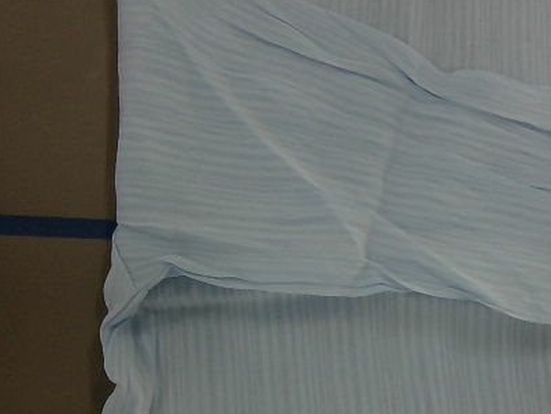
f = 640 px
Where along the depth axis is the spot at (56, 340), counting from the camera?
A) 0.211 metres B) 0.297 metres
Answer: B
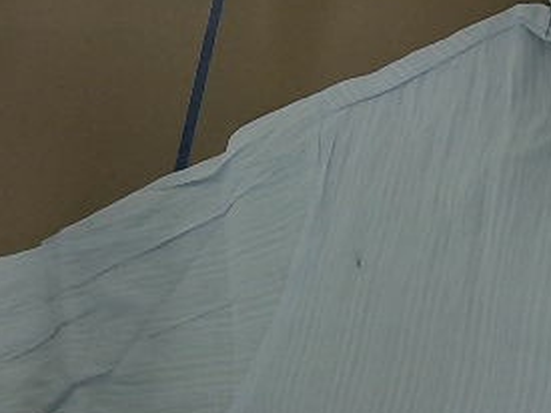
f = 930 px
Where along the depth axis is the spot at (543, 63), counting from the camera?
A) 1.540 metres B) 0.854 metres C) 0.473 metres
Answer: C
